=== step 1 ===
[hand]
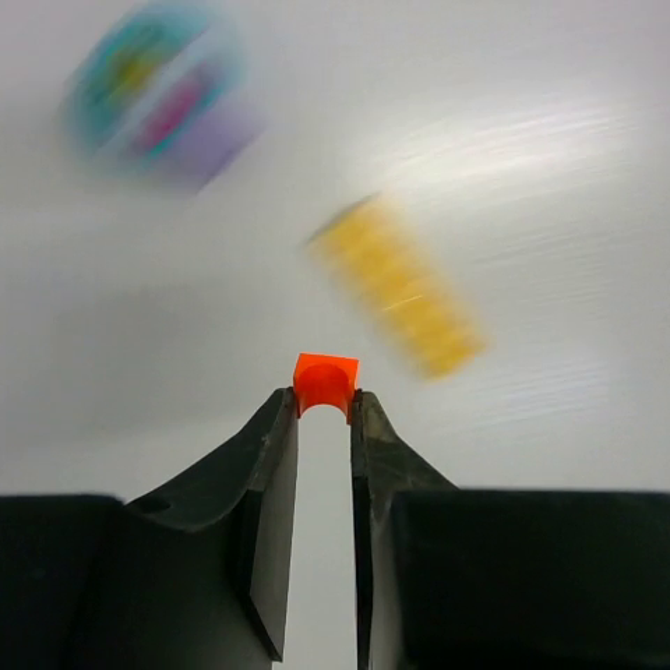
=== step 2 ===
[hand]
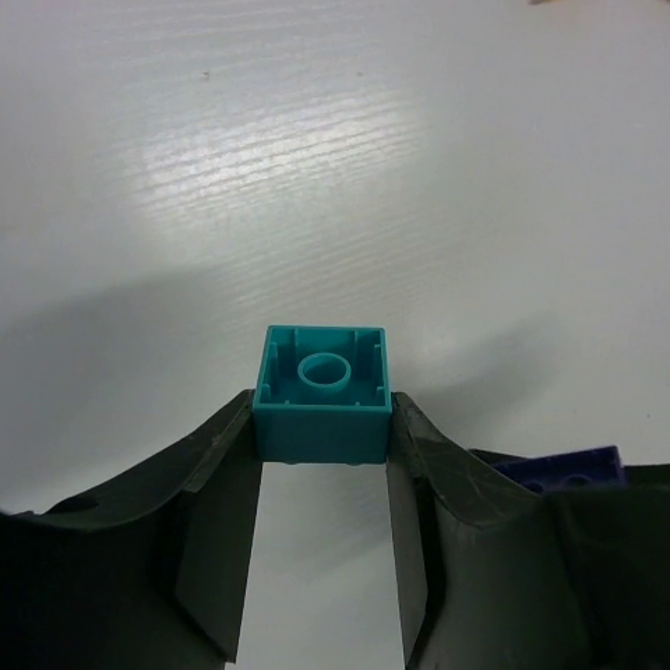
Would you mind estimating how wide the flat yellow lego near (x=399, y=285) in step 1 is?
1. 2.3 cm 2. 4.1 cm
2
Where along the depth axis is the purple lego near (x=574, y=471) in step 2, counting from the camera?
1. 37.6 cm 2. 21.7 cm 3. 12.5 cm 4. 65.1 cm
2
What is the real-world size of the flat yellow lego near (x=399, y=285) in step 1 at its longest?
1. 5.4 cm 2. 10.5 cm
2
